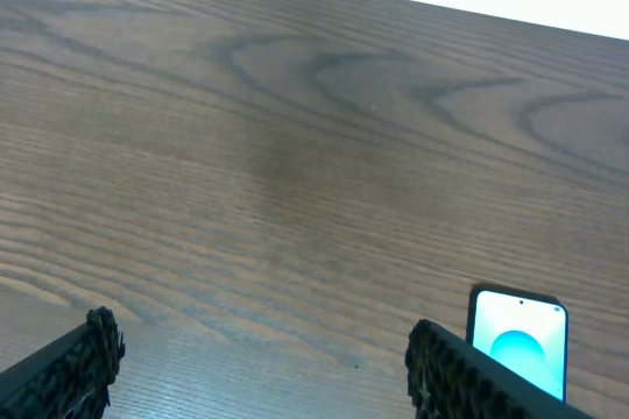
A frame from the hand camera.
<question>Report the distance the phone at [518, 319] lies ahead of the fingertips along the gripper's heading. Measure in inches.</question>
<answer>6.3 inches</answer>
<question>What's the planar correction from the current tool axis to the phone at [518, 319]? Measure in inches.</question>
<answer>Right 8.1 inches / down 5.4 inches</answer>
